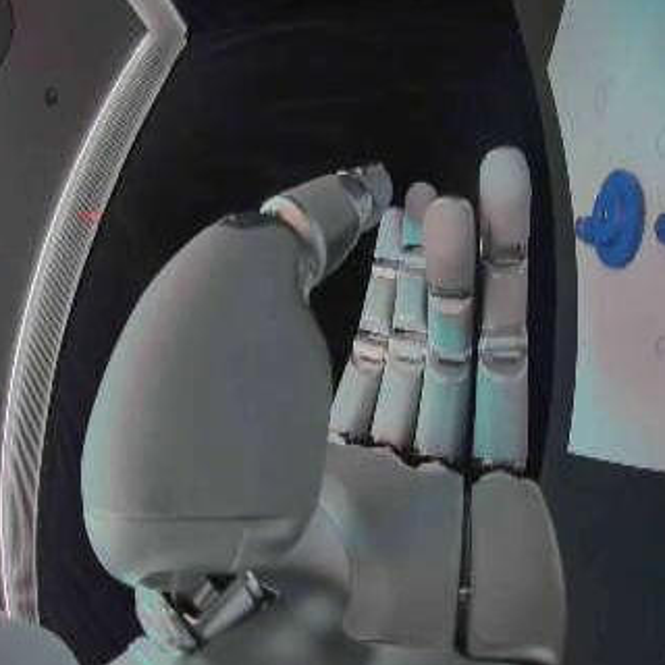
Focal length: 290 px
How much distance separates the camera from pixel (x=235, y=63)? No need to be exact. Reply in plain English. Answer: The picture puts pixel (x=235, y=63) at a depth of 88 cm.
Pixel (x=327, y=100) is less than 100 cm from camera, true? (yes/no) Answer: yes
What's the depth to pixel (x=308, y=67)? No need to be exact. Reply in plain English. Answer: The picture puts pixel (x=308, y=67) at a depth of 74 cm.
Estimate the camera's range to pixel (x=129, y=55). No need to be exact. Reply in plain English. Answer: Measured from the camera, pixel (x=129, y=55) is 93 cm away.
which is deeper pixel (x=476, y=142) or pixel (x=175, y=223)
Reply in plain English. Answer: Of pixel (x=476, y=142) and pixel (x=175, y=223), the one with the larger depth is pixel (x=175, y=223).
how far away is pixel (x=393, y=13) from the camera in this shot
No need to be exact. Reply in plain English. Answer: Pixel (x=393, y=13) appears at a camera distance of 66 cm.
